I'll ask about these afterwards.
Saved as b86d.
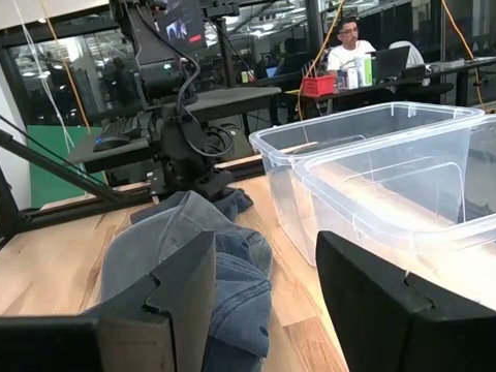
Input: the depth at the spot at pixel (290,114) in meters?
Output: Around 3.01 m.
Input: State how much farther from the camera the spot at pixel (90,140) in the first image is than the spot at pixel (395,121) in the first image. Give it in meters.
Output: Around 0.80 m deeper.
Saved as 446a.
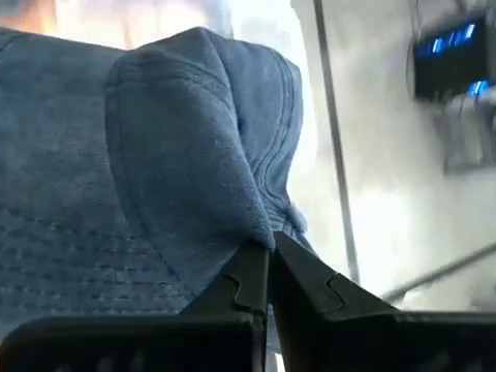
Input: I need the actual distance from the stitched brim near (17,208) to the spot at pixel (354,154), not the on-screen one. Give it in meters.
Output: Best guess: 2.08 m.
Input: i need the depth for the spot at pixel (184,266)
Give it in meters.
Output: Somewhere near 0.12 m.
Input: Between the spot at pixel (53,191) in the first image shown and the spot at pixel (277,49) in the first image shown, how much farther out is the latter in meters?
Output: About 0.48 m further away.
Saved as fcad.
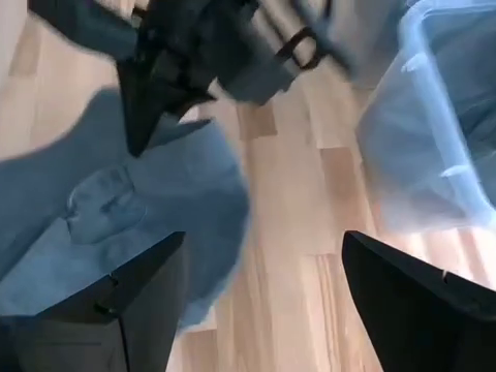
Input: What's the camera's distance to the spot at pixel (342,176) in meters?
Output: 0.38 m, roughly.
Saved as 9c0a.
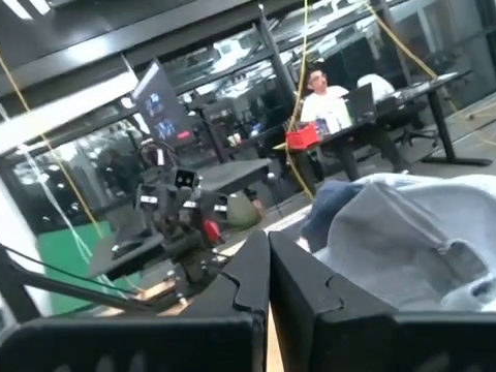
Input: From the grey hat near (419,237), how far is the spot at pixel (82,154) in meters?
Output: Around 3.83 m, point to point.
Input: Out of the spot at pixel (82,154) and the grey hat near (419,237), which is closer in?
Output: The nearer one is the grey hat near (419,237).
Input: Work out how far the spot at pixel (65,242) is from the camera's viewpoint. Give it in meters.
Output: Roughly 3.41 m from the viewpoint.
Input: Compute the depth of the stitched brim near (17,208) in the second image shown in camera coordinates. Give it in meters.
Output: About 0.12 m.
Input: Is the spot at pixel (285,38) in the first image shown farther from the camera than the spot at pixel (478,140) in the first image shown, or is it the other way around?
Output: The spot at pixel (285,38) in the first image shown is farther.
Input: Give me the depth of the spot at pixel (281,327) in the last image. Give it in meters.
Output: Around 0.08 m.
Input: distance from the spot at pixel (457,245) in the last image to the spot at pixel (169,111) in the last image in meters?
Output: 1.16 m
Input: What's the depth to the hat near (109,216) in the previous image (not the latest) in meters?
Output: I'd estimate 0.31 m.
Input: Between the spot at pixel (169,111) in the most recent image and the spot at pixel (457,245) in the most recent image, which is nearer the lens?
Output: The spot at pixel (457,245) in the most recent image is nearer.
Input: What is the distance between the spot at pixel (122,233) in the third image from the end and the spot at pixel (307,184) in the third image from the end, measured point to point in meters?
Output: Close to 1.72 m.
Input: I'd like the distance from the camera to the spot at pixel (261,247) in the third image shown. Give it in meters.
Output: I'd estimate 0.34 m.
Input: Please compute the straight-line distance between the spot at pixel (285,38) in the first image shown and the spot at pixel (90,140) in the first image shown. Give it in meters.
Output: Just about 2.84 m.
